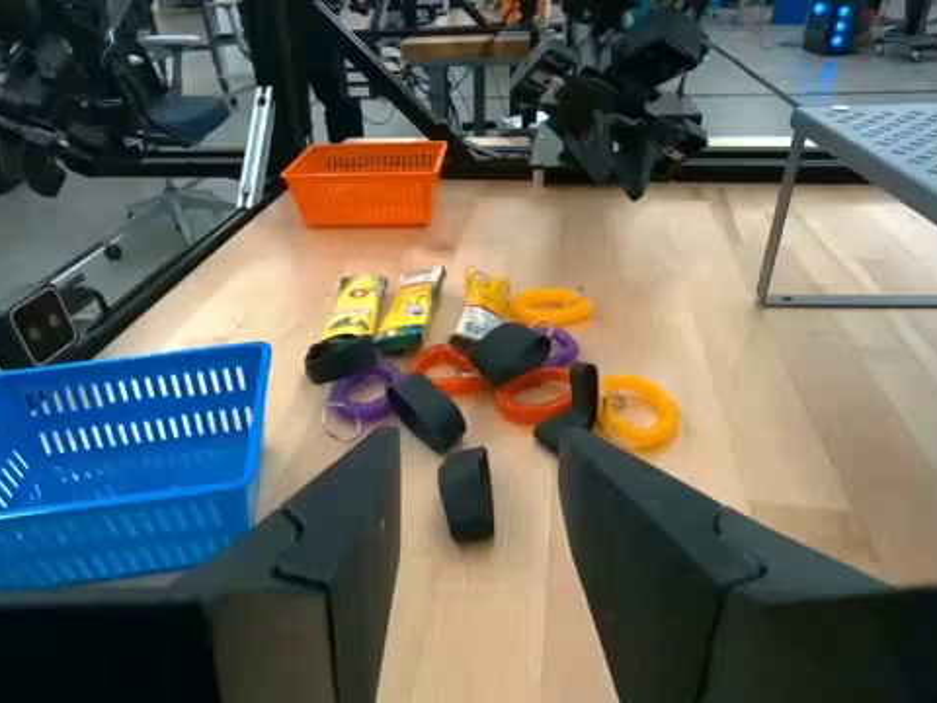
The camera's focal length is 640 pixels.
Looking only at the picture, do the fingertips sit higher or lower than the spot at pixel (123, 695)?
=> higher
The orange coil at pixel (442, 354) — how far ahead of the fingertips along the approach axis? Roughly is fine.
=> approximately 29cm
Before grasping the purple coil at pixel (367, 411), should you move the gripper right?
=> no
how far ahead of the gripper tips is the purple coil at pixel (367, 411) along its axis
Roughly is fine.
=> approximately 23cm
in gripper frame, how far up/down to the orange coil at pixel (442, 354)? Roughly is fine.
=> down: 10cm
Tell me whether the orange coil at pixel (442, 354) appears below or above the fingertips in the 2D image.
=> above
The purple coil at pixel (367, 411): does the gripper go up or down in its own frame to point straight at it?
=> down
